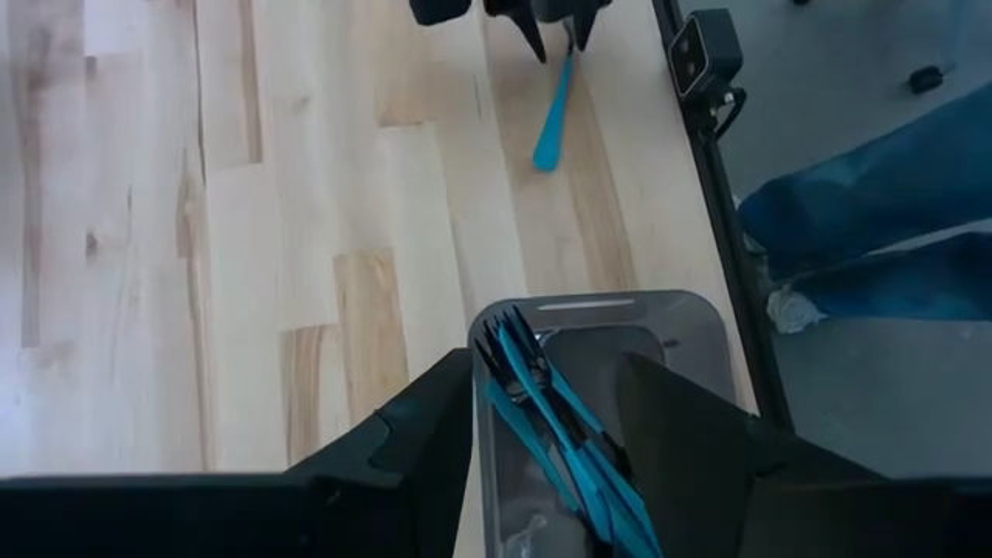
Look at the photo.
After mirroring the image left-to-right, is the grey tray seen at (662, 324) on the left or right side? left
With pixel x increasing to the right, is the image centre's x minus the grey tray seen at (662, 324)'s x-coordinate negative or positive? negative
